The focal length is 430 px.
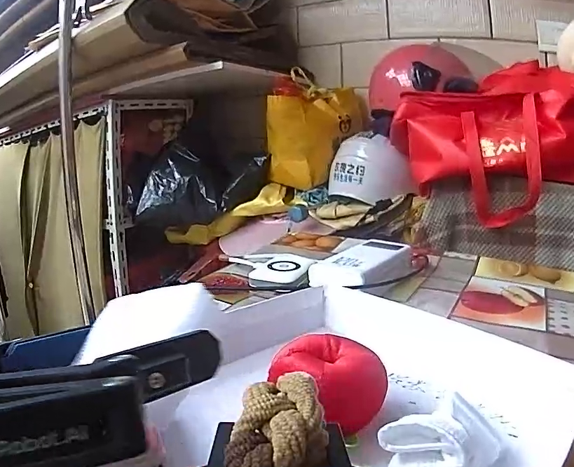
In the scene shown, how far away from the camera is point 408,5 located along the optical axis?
1.028 m

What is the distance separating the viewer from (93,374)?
0.355 feet

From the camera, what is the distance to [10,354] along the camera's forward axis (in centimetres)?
17.0

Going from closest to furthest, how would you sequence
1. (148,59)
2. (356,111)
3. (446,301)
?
(446,301) < (148,59) < (356,111)

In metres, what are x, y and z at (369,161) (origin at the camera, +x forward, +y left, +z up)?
(0.921, -0.176, 0.159)

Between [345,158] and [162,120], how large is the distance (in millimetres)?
561

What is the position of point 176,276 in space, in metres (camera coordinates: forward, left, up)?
(1.124, 0.295, -0.110)

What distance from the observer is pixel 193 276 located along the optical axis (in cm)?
103.8

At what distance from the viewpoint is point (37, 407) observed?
8.0cm

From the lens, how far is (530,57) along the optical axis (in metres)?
0.890

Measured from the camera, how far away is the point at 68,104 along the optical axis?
2.712 feet

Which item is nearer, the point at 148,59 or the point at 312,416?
the point at 312,416

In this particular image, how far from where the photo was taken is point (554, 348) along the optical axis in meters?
0.336

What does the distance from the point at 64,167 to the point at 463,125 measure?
79.8 cm

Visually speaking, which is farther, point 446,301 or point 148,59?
point 148,59

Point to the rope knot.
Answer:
(281, 431)

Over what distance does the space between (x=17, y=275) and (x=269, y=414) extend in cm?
165.6

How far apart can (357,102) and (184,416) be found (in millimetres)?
995
